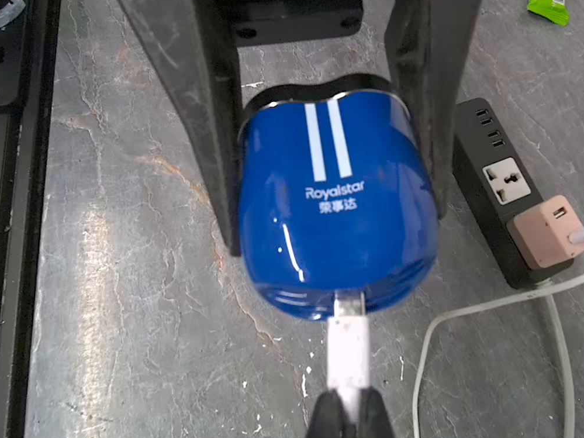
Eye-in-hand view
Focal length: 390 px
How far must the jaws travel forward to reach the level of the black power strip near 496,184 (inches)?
about 9.4 inches
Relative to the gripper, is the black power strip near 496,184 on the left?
no
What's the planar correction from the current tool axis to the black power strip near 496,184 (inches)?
4.9 inches to the right / 2.4 inches down
